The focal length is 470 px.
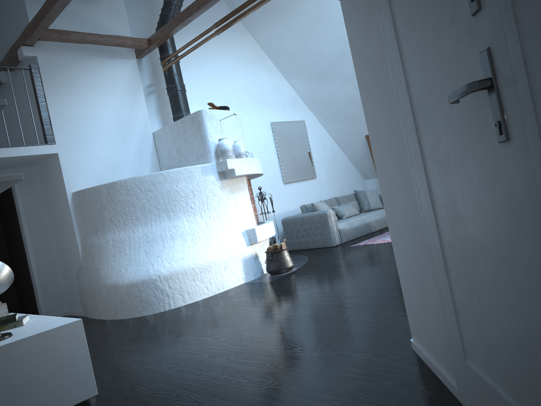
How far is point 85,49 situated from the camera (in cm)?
637

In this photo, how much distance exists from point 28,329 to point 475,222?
2649mm

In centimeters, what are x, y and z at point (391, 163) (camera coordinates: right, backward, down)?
(57, -222, -19)

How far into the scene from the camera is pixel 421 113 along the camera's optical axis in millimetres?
1643

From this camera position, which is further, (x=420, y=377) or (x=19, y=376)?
(x=19, y=376)

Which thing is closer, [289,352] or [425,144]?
[425,144]

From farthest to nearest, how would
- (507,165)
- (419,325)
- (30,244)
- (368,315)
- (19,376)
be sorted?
(30,244) > (368,315) > (19,376) > (419,325) > (507,165)

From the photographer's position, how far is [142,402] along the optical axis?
2.65m

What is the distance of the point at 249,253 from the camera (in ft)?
20.3

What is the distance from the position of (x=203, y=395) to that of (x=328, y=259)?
4086 millimetres

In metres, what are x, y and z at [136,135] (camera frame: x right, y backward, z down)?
(-1.92, -6.71, -0.97)

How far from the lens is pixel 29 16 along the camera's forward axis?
19.4ft

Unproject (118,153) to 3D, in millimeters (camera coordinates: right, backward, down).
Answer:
(-2100, -6478, -683)

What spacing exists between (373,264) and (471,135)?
4.23 m

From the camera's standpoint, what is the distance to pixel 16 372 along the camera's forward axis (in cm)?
256

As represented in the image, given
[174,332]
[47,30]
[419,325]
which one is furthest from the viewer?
[47,30]

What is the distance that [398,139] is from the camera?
203cm

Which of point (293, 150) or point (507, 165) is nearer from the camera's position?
point (507, 165)

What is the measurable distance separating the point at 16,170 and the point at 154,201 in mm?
2216

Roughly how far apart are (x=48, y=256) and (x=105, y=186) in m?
1.64

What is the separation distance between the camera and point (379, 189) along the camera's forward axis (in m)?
10.6

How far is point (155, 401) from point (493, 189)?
7.20 ft

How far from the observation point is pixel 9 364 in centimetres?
254
